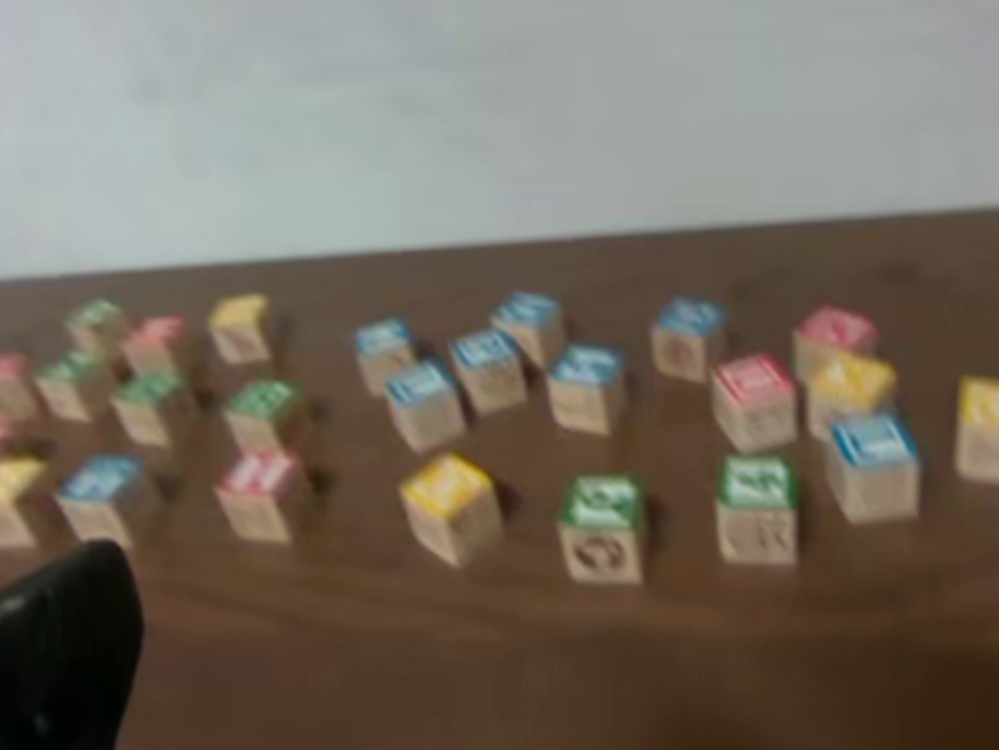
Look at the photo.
The left-right offset of the yellow-faced cube at (997, 403) with respect to the end effector is 18 centimeters to the right.
Measured at the fingertips, my distance to the green-faced cube at (753, 488) is 27 centimeters.
Moving straight along its axis, the tool tip reaches the level of the yellow-faced cube at (997, 403) after 25 centimeters.
